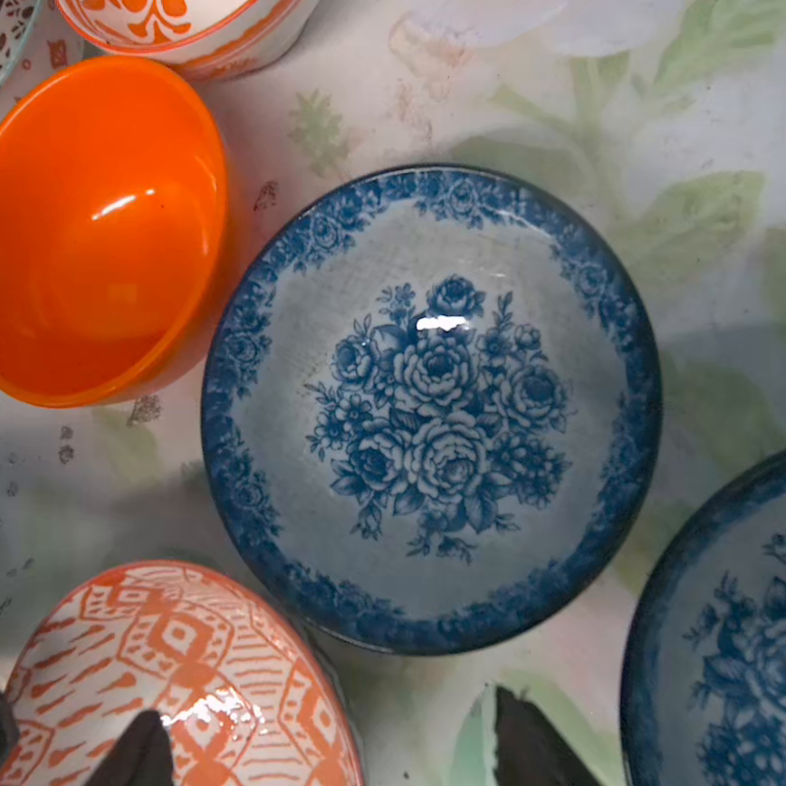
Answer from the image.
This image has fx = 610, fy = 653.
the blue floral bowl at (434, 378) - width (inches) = 4.5
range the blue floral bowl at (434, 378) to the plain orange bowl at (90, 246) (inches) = 5.6
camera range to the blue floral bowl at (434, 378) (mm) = 197
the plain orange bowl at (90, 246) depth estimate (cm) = 24.1
